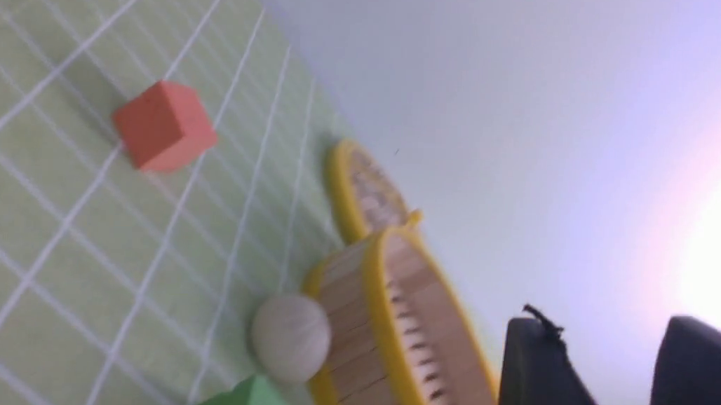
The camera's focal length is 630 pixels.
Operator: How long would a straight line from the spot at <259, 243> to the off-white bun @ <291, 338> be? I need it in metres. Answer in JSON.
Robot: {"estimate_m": 0.10}
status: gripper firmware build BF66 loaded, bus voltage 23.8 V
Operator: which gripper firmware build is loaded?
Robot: Build BF66
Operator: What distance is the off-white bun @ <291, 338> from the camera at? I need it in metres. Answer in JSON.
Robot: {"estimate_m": 0.36}
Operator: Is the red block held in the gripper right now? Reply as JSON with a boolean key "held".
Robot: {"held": false}
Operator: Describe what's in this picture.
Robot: A tilted, blurry wrist-camera view of a pale green surface with a white grid, with a red block, a roundish off-white object, part of something green, and two yellow-rimmed basket-like containers, with dark gripper fingers at the lower right.
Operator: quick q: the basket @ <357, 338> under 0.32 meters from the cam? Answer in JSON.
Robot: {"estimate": false}
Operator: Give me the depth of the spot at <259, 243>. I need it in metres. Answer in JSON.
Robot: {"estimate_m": 0.44}
